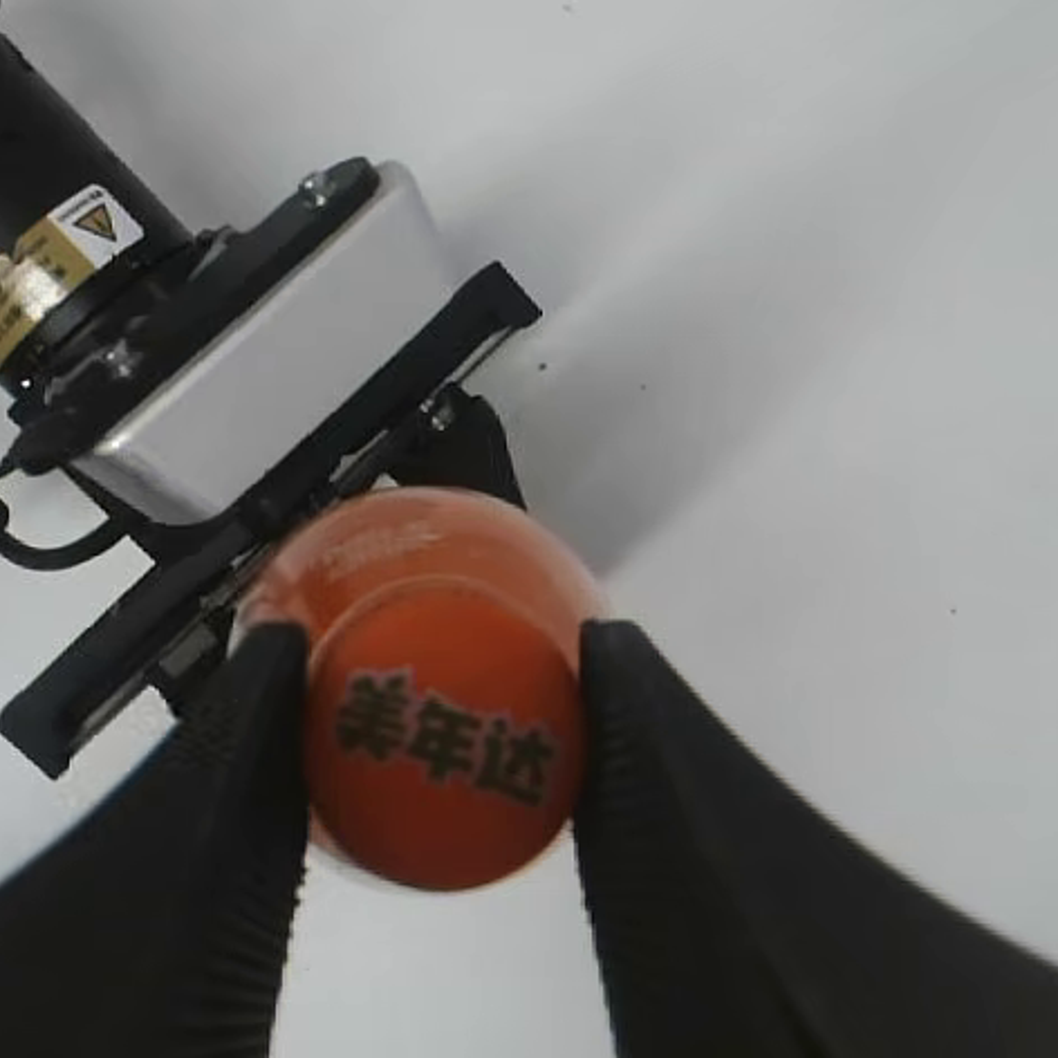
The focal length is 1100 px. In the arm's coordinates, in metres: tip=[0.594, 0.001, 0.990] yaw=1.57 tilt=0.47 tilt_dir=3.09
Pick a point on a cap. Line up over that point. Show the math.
Cap: at (447, 747)
Where the gripper would land: (449, 716)
Gap right in the image ≈ 0.000 m
Gap up in the image ≈ 0.000 m
Image right, in the arm's axes = (cos(yaw), sin(yaw)) = (cos(1.57), sin(1.57)) = (0.001, 1.000)
Image up, in the arm's axes = (-sin(yaw), cos(yaw)) = (-1.000, 0.001)
Move = gap right · image right + gap up · image up = 0.000 · (0.001, 1.000) + 0.000 · (-1.000, 0.001) = (0.000, 0.000) m
New position = tip + move = (0.594, 0.001) + (0.000, 0.000) = (0.594, 0.001) m
Distance to move = √(0.000² + 0.000²) = 0.000 m
Lined up already (within 0.02 m)? 0.000 < 0.02, so yes
